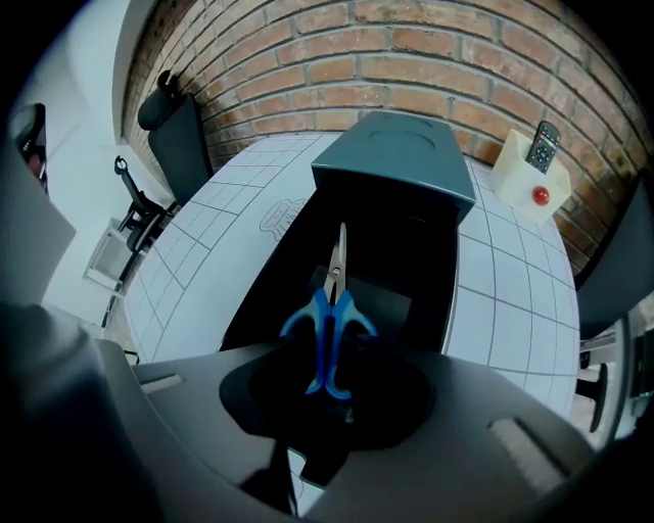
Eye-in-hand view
the spot at pixel column 242, row 295 depth value (centimeters) = 15.4
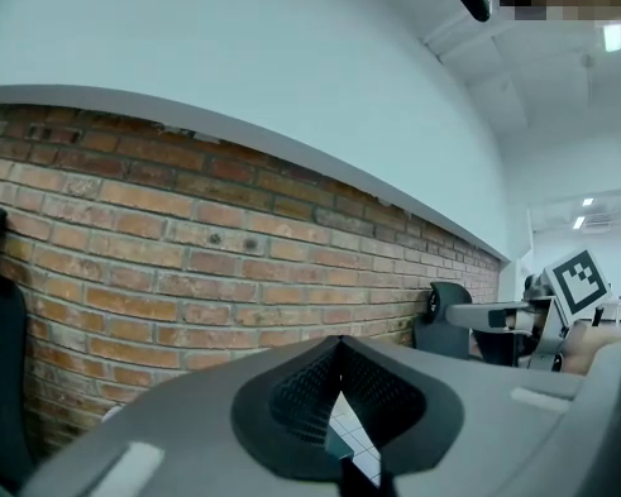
the brick wall @ column 162, row 287 depth value (centimeters) = 37.1
